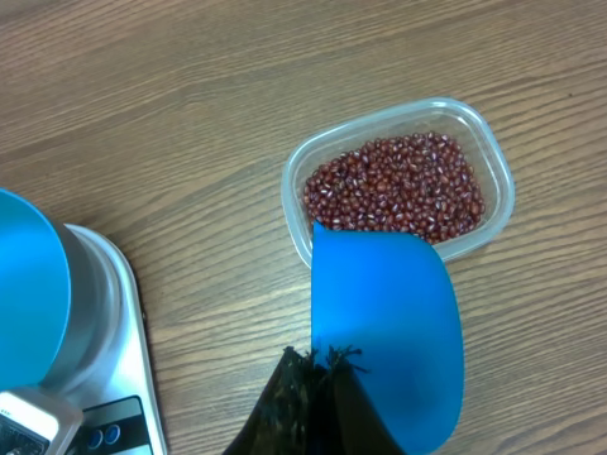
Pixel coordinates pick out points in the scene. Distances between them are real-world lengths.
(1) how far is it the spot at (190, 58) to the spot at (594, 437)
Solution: 49 cm.
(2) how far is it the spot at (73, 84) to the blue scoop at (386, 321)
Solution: 45 cm.
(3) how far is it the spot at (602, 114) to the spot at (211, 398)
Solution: 43 cm.
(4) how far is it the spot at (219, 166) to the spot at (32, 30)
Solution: 27 cm.
